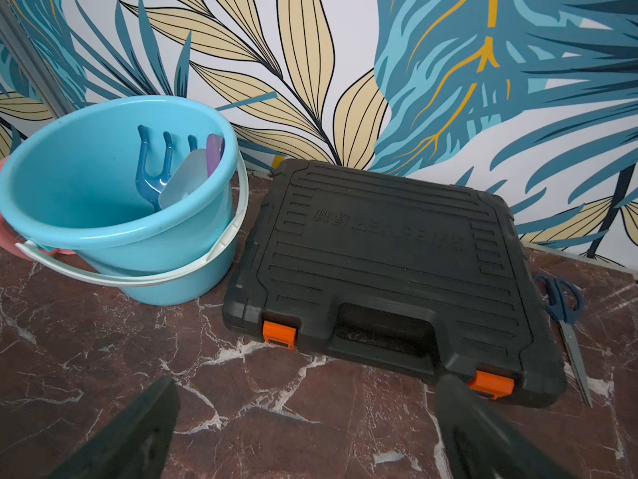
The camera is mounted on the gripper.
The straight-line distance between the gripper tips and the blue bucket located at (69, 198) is 35.8 centimeters.
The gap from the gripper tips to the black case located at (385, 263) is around 25.8 centimeters.
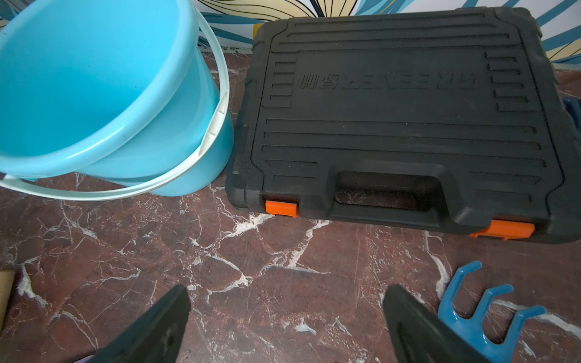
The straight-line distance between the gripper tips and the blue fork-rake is 25.5 centimeters.
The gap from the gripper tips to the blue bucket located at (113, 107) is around 35.6 centimeters.
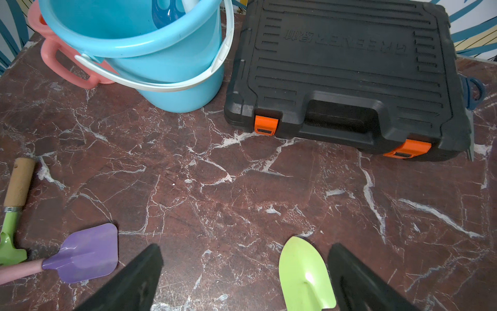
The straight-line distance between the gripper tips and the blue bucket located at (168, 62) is 21.5 centimeters.
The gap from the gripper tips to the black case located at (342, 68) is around 30.3 centimeters.
